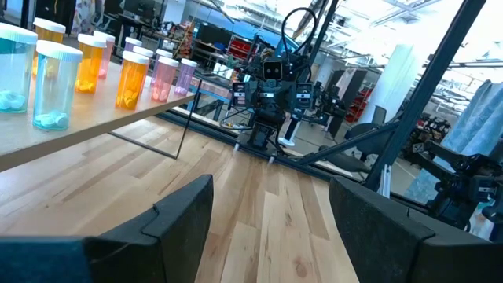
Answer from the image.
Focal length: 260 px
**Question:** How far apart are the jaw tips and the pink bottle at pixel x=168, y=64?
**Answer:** 12.3 inches

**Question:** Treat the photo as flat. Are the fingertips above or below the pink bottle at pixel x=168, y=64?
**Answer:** below

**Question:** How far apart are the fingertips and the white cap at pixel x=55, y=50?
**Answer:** 7.3 inches

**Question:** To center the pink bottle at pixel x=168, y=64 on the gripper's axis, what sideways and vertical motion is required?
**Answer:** 5.2 inches left and 1.5 inches up

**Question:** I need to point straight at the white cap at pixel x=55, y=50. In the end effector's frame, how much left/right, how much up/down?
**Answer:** 6.0 inches left and 2.2 inches up

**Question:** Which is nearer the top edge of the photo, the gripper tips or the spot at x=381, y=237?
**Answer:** the gripper tips

